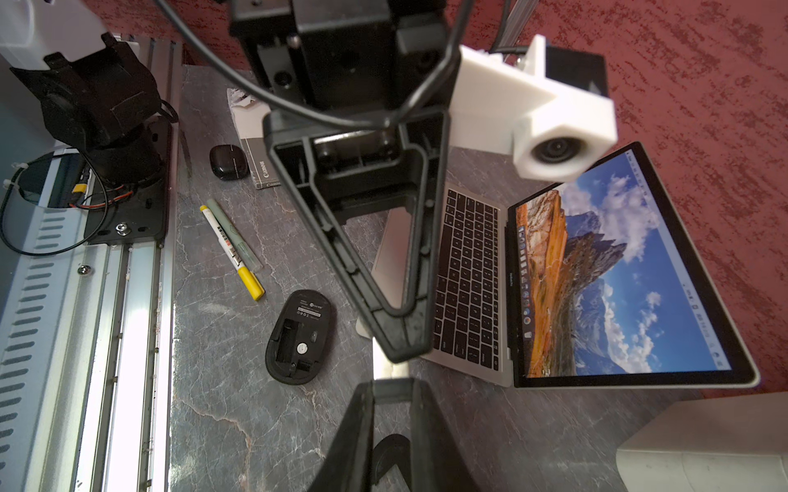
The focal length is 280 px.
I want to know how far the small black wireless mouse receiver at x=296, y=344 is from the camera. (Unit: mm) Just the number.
288
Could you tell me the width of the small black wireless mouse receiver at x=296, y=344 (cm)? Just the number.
5.5
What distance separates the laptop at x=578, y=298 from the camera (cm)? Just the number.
34.3
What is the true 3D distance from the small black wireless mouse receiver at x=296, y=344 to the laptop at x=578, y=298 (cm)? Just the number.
33.8
